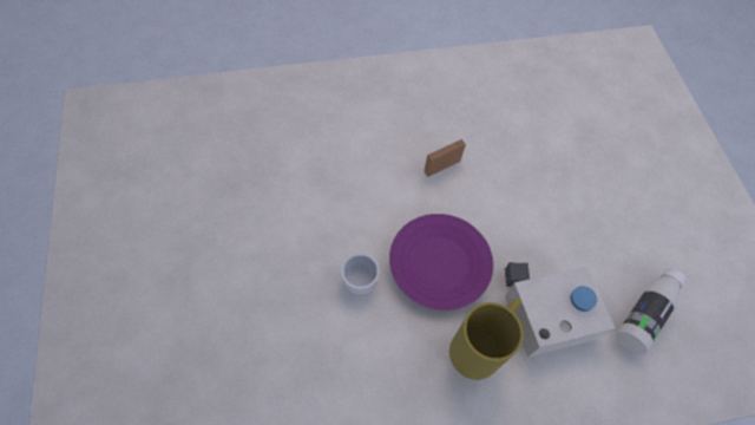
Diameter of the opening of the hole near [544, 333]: 15 mm
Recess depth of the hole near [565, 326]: 7 mm
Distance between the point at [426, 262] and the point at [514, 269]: 124 mm
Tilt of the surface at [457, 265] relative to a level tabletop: 0°
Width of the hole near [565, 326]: 17 mm
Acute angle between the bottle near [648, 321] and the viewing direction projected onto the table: 37°
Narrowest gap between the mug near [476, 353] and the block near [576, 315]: 8 mm
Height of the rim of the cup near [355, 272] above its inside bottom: 31 mm
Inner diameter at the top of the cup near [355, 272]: 45 mm
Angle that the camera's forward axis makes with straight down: 28°
